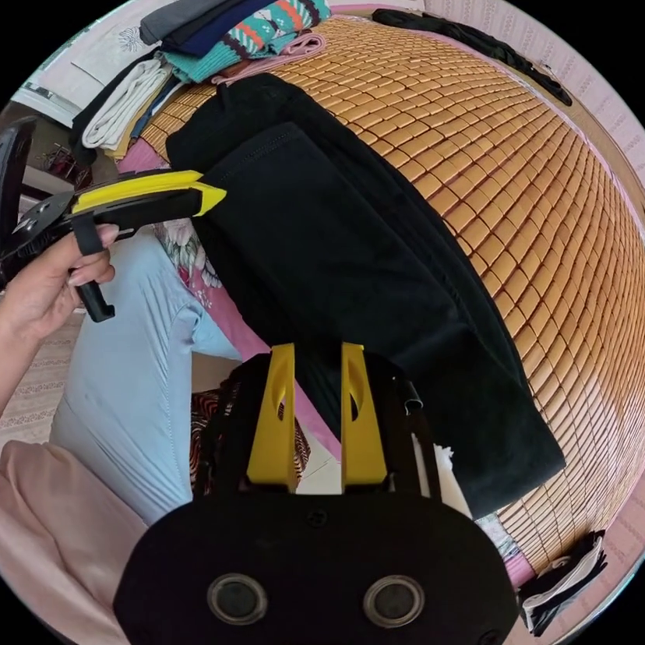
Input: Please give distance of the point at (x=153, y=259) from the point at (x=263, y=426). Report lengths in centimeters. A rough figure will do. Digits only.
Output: 32
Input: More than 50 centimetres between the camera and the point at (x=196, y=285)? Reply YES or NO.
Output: NO
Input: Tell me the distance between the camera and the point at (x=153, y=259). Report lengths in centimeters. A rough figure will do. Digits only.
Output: 26
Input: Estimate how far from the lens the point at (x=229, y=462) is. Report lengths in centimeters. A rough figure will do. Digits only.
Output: 6
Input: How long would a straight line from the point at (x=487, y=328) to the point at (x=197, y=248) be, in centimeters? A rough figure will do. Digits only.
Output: 33
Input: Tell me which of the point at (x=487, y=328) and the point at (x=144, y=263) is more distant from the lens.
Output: point at (x=144, y=263)
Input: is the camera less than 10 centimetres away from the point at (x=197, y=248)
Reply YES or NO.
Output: NO
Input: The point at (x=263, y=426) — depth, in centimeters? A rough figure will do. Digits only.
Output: 7
